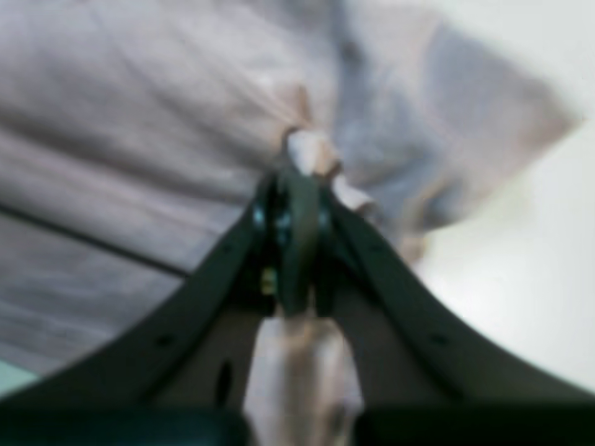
hey which is further back, pixel (587, 350) or pixel (198, 318)

Looks like pixel (587, 350).

What's the distance to pixel (568, 254) from the camera position? Roughly is fine.

Somewhere near 15 centimetres.

Pixel (532, 44): more than 30 centimetres from the lens or not?

Nope

Guess how far pixel (509, 314) is from the lens. Roughly is fine.

Pixel (509, 314) sits about 16 centimetres away.

What is the true 3D distance from pixel (449, 381) to pixel (509, 314)? Roughly is fine.

Just about 13 centimetres.

Give the depth of pixel (449, 381) relative to the camera. Roughly is fine.

Close to 5 centimetres.

Is pixel (569, 64) more than 10 centimetres from where the picture was taken?

Yep

Quick check: how far is pixel (587, 350) from pixel (198, 318)? Roughly is fine.

Close to 19 centimetres.

